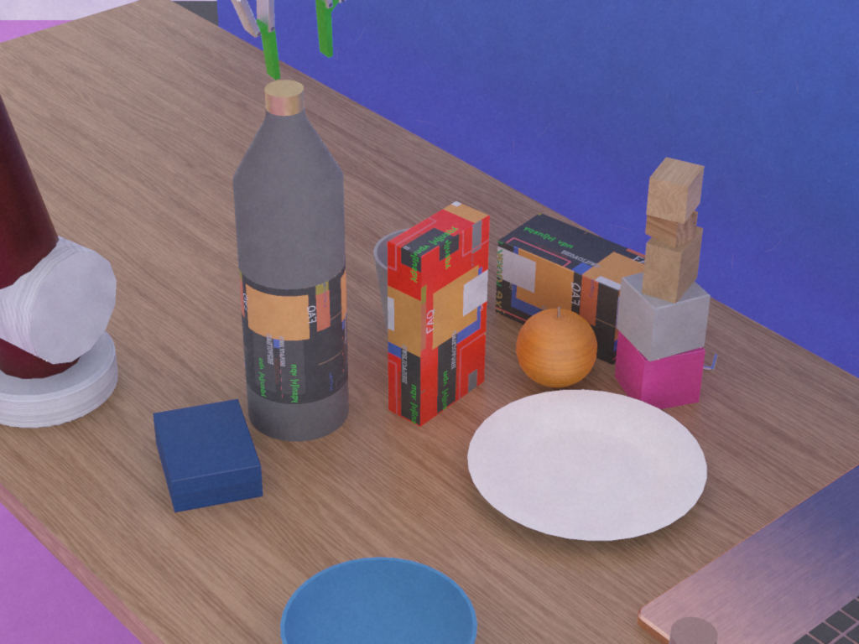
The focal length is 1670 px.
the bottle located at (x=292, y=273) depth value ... 1.32 meters.
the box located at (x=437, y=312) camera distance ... 1.39 meters.
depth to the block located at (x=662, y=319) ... 1.40 meters.
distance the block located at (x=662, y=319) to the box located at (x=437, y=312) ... 0.19 meters.
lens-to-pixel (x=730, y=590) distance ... 1.26 meters.
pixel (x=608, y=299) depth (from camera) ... 1.48 meters.
